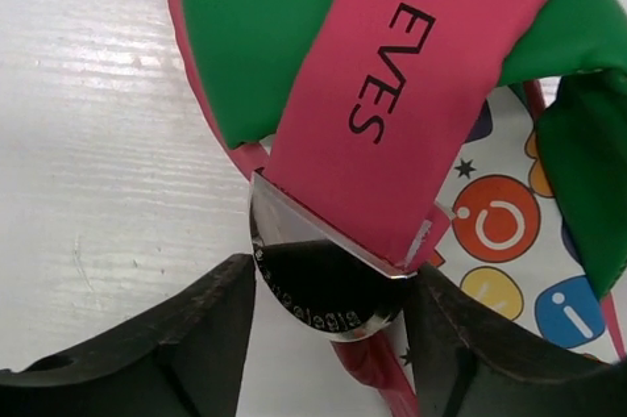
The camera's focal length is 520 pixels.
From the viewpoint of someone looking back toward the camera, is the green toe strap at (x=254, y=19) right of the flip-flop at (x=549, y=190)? Yes
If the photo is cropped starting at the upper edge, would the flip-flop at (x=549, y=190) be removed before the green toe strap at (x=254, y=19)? No
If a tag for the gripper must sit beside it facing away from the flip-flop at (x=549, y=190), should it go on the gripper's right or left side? Left
